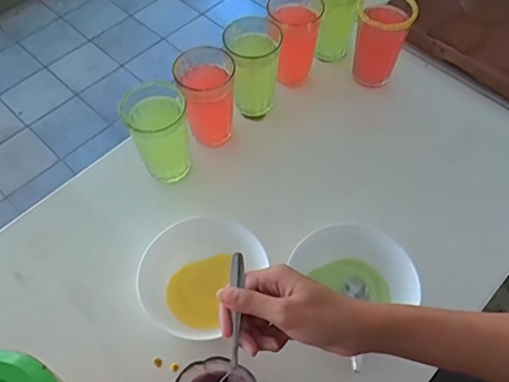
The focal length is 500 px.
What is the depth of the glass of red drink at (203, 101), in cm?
67.4
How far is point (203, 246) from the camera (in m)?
0.556
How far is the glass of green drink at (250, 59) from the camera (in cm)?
71.4
